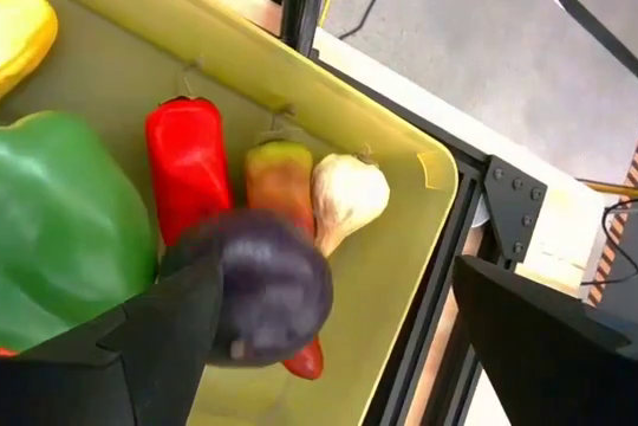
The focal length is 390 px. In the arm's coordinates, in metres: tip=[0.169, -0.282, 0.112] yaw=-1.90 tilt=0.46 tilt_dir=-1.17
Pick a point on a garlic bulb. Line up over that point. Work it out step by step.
Garlic bulb: at (349, 195)
Where the gripper would land: (304, 254)
Gap right in the image ≈ 0.042 m
Gap up in the image ≈ 0.021 m
Image right, in the arm's axes = (cos(yaw), sin(yaw)) = (cos(-1.90), sin(-1.90)) = (-0.323, -0.946)
Image up, in the arm's axes = (-sin(yaw), cos(yaw)) = (0.946, -0.323)
Move = gap right * image right + gap up * image up = 0.042 * (-0.323, -0.946) + 0.021 * (0.946, -0.323) = (0.006, -0.047) m
Target = tip + move = (0.169, -0.282) + (0.006, -0.047) = (0.175, -0.329) m
Distance to move = sqrt(0.006^2 + (-0.047)^2) = 0.047 m
Lined up before the move (within 0.02 m)? 0.047 >= 0.02, so no
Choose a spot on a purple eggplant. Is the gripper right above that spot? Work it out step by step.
Purple eggplant: at (261, 290)
Where the gripper would land: (304, 254)
Gap right in the image ≈ -0.017 m
Gap up in the image ≈ -0.012 m
Image right, in the arm's axes = (cos(yaw), sin(yaw)) = (cos(-1.90), sin(-1.90)) = (-0.323, -0.946)
Image up, in the arm's axes = (-sin(yaw), cos(yaw)) = (0.946, -0.323)
Move = gap right * image right + gap up * image up = -0.017 * (-0.323, -0.946) + (-0.012) * (0.946, -0.323) = (-0.006, 0.020) m
Target = tip + move = (0.169, -0.282) + (-0.006, 0.020) = (0.163, -0.262) m
Distance to move = sqrt((-0.006)^2 + 0.020^2) = 0.021 m
Lined up (within 0.02 m)? 0.021 >= 0.02, so no
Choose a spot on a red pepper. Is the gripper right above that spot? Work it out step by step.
Red pepper: at (187, 153)
Where the gripper would land: (304, 254)
Gap right in the image ≈ -0.039 m
Gap up in the image ≈ 0.040 m
Image right, in the arm's axes = (cos(yaw), sin(yaw)) = (cos(-1.90), sin(-1.90)) = (-0.323, -0.946)
Image up, in the arm's axes = (-sin(yaw), cos(yaw)) = (0.946, -0.323)
Move = gap right * image right + gap up * image up = -0.039 * (-0.323, -0.946) + 0.040 * (0.946, -0.323) = (0.050, 0.024) m
Target = tip + move = (0.169, -0.282) + (0.050, 0.024) = (0.219, -0.258) m
Distance to move = sqrt(0.050^2 + 0.024^2) = 0.055 m
Lined up (within 0.02 m)? 0.055 >= 0.02, so no
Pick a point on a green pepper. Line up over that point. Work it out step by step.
Green pepper: at (30, 224)
Where the gripper would land: (304, 254)
Gap right in the image ≈ -0.088 m
Gap up in the image ≈ 0.013 m
Image right, in the arm's axes = (cos(yaw), sin(yaw)) = (cos(-1.90), sin(-1.90)) = (-0.323, -0.946)
Image up, in the arm's axes = (-sin(yaw), cos(yaw)) = (0.946, -0.323)
Move = gap right * image right + gap up * image up = -0.088 * (-0.323, -0.946) + 0.013 * (0.946, -0.323) = (0.041, 0.079) m
Target = tip + move = (0.169, -0.282) + (0.041, 0.079) = (0.210, -0.203) m
Distance to move = sqrt(0.041^2 + 0.079^2) = 0.089 m
Lined up before the move (within 0.02 m)? 0.089 >= 0.02, so no
